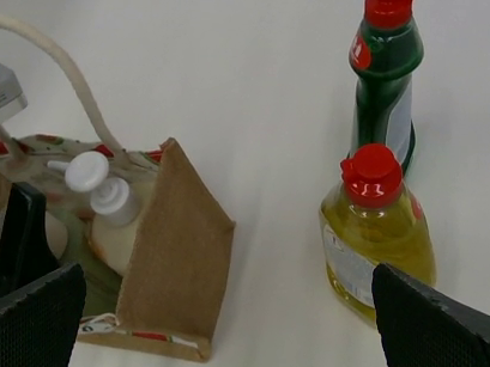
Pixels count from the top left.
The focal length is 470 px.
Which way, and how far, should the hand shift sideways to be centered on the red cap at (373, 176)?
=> 70 millimeters right.
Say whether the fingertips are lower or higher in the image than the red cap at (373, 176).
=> Lower.
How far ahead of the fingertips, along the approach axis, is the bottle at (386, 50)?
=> About 197 millimeters.
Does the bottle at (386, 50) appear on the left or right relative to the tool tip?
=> Right.
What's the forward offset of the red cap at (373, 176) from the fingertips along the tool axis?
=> About 77 millimeters.
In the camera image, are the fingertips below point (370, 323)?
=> No.
